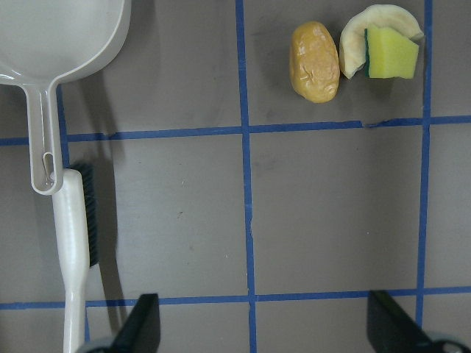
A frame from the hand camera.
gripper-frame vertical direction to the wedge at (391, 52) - Up
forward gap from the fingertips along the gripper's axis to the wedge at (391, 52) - 25.0 centimetres
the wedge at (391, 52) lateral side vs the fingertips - Right
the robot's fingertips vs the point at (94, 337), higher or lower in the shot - Higher
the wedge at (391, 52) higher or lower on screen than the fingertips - Higher
